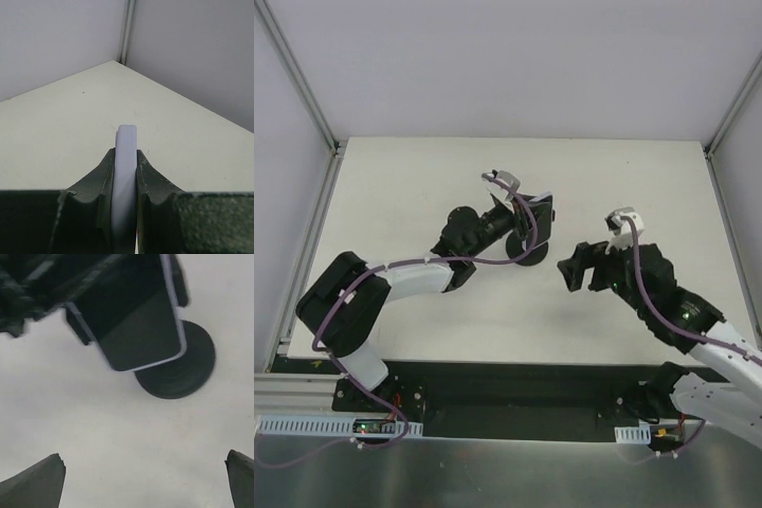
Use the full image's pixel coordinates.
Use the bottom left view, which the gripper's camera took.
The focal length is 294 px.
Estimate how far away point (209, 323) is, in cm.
40.5
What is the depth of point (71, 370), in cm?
44.6
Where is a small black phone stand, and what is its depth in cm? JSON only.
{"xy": [181, 369], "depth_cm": 37.4}
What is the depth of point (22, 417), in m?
0.446
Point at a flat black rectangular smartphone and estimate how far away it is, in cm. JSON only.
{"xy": [140, 322], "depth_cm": 22.4}
